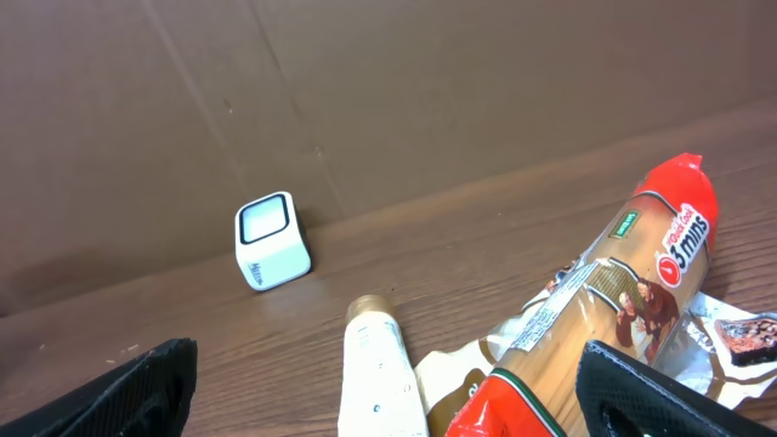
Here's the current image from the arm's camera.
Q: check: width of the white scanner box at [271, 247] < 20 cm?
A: yes
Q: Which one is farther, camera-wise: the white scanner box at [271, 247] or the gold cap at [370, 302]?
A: That's the white scanner box.
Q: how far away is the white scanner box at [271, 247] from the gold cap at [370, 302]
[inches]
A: My estimate is 8.7 in.
